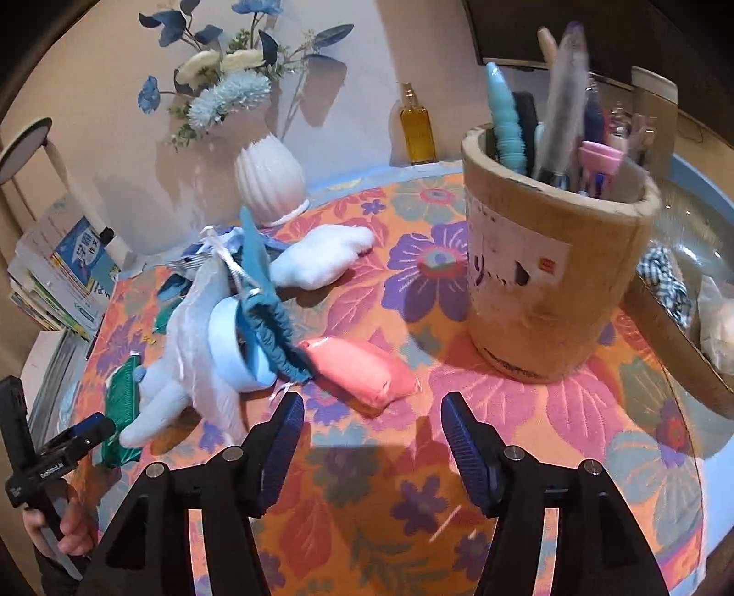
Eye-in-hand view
1. Tell me which of the point at (475, 426) and the point at (297, 518) is more distant from the lens. Reply in plain English.
Between the point at (475, 426) and the point at (297, 518), the one lying at greater depth is the point at (297, 518).
2. Is the camera more than 7 in away from the point at (518, 466)? Answer yes or no.
No
3. Find the depth of the point at (547, 233). I need it in inches. Reply in plain English.
The depth of the point at (547, 233) is 3.1 in.
4. Now find how far the point at (453, 468) is from the point at (302, 118). I need it in inches. Reply in plain English.
distance from the point at (302, 118) to the point at (453, 468) is roughly 18.2 in
5. Which lies at a shorter distance from the camera: the point at (302, 118) or the point at (453, 468)? Reply in plain English.
In the depth comparison of the point at (302, 118) and the point at (453, 468), the closer one is the point at (453, 468).
6. For this image, determine the depth of the point at (405, 167). I need it in inches. Reply in plain English.
The point at (405, 167) is at a depth of 14.7 in.
